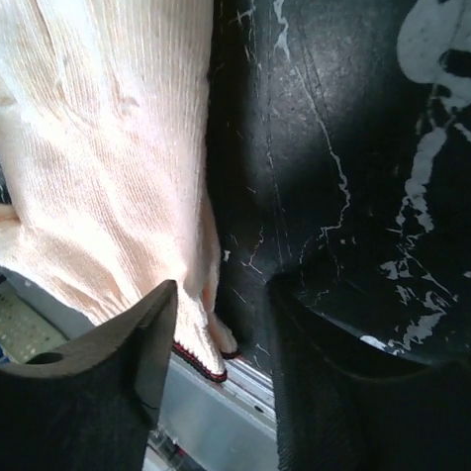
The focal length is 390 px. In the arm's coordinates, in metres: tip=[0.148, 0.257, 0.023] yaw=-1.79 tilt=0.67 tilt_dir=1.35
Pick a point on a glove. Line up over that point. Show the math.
Glove: at (86, 87)
Spot straight below the gripper: (240, 267)
Gap right in the image ≈ -0.050 m
Gap up in the image ≈ 0.067 m
Image right, in the arm's axes = (cos(yaw), sin(yaw)) = (cos(-1.79), sin(-1.79)) = (-0.217, -0.976)
Image up, in the arm's axes = (-sin(yaw), cos(yaw)) = (0.976, -0.217)
Move = gap right × image right + gap up × image up = -0.050 × (-0.217, -0.976) + 0.067 × (0.976, -0.217) = (0.076, 0.034) m
Target = tip + move = (0.148, 0.257) + (0.076, 0.034) = (0.224, 0.291) m
Distance to move = √(0.076² + 0.034²) = 0.083 m
Lined up to begin with (within 0.02 m)? 0.083 ≥ 0.02, so no
